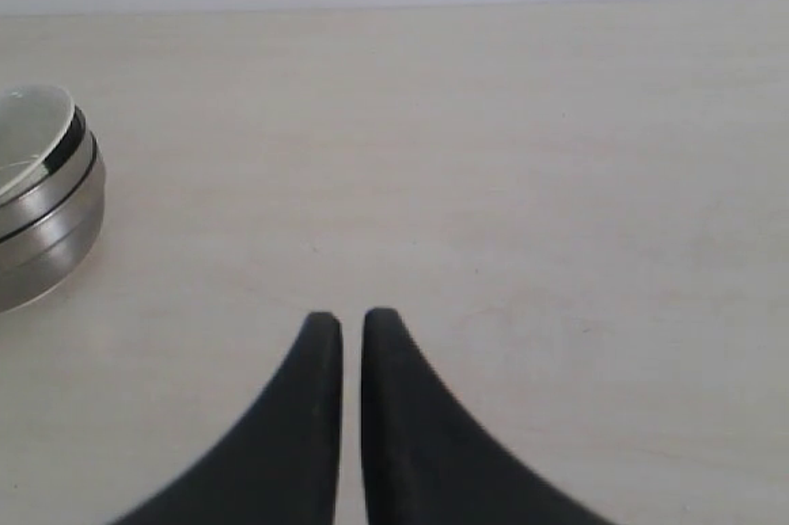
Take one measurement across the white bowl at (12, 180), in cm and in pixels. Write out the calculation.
Actual size ≈ 13.2 cm
Endpoints: (12, 88), (12, 308)
Size in the image = 308 - 88 = 220 px
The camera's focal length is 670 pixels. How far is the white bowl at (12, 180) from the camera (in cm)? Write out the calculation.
Distance from the camera = focal length · actual size / size in the image = 670 · 13.2 / 220 = 40.2 cm
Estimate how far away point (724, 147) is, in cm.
43.6
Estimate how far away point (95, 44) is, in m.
0.661
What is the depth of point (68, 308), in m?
0.371
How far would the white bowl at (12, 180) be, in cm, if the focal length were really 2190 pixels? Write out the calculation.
Distance from the camera = focal length · actual size / size in the image = 2190 · 13.2 / 220 = 131.4 cm
